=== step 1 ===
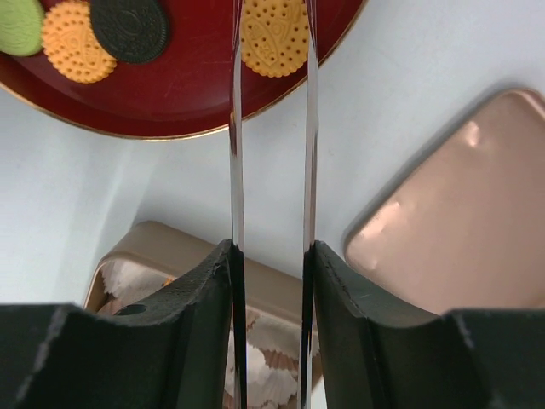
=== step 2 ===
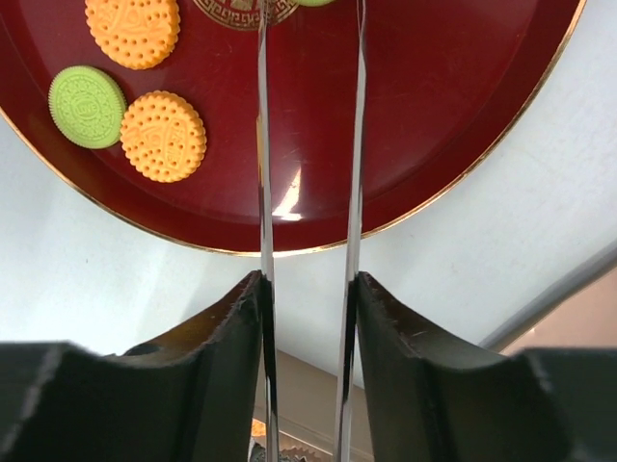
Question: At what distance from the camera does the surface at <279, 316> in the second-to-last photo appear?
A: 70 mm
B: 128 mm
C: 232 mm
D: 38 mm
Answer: C

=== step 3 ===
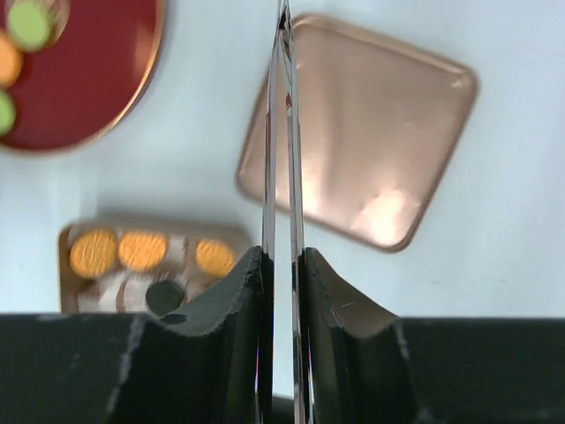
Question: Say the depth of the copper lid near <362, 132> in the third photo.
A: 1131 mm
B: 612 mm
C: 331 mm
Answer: C

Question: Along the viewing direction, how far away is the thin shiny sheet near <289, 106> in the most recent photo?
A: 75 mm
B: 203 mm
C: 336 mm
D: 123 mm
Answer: C

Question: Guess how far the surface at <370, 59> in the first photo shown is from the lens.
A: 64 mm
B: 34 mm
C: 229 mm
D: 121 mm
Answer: C

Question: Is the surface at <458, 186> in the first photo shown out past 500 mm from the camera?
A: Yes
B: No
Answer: B

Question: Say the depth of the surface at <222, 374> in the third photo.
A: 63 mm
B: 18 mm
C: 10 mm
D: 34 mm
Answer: A

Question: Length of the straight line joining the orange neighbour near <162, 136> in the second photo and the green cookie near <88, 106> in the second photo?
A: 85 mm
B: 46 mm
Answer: B

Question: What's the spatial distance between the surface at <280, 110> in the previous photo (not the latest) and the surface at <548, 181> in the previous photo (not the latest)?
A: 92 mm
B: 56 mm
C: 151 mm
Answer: C

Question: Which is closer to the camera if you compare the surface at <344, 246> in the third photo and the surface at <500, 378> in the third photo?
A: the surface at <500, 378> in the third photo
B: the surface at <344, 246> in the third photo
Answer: A

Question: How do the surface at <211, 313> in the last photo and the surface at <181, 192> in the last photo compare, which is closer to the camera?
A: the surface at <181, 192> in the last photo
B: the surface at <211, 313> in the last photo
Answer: B

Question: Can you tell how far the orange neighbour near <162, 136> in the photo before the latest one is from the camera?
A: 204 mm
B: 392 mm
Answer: A

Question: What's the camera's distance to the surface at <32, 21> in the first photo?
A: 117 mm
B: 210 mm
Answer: B

